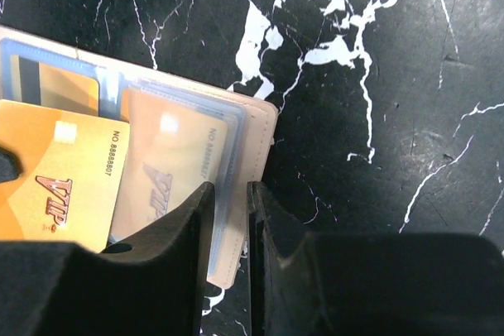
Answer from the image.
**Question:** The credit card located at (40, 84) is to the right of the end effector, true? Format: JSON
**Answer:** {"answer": false}

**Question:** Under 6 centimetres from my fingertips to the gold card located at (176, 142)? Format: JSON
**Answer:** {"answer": true}

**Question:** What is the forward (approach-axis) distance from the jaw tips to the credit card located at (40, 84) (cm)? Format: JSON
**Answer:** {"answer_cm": 5.1}

